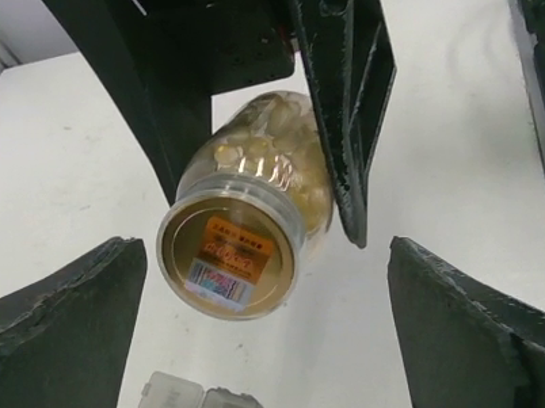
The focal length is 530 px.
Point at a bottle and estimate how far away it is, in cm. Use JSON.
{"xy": [248, 218], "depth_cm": 13.5}
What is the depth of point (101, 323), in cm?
11.7
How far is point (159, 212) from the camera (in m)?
0.493
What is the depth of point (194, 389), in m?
0.345
